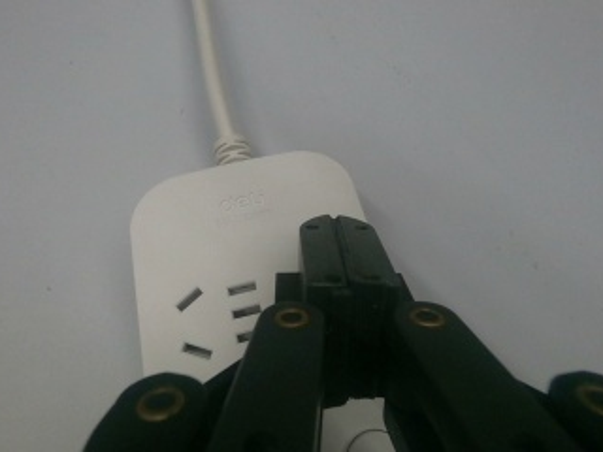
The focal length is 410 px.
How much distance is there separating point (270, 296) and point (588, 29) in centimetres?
19.8

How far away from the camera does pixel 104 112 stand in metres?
0.170

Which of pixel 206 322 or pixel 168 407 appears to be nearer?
pixel 168 407

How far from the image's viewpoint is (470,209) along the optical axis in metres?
0.155

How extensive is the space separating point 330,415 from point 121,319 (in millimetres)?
85

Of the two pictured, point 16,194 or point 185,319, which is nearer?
point 185,319

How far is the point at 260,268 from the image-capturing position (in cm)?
11.2

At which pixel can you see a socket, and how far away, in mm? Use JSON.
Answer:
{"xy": [217, 315], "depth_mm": 106}

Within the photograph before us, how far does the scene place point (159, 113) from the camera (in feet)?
0.558

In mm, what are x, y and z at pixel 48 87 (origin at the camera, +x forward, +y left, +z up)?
(175, 111, 61)

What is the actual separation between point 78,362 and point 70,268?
3.3 centimetres

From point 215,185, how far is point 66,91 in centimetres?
10.4

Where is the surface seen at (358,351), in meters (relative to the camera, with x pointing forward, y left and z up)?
(0.072, -0.010, -0.022)

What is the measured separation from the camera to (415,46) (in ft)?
0.613

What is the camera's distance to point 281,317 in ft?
0.236

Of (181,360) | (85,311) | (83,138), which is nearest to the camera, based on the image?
(181,360)

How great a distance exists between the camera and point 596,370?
5.28 inches

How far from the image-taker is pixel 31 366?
12.9cm
